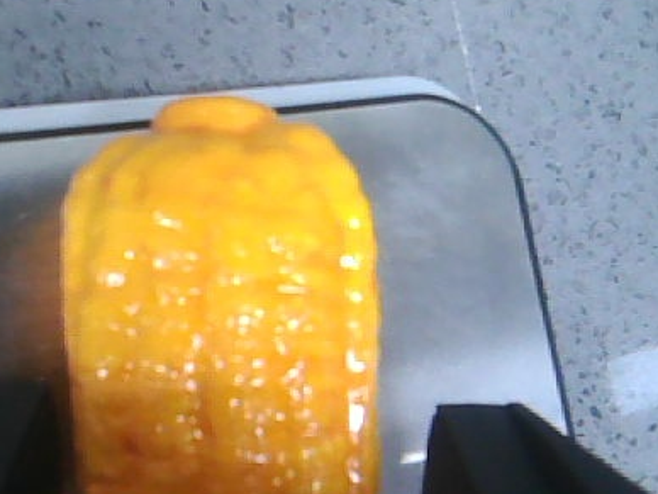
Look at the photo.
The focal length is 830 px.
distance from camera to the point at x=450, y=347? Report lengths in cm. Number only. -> 16.1
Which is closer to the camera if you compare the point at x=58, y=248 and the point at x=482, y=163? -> point at x=58, y=248
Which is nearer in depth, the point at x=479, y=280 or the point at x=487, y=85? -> point at x=479, y=280
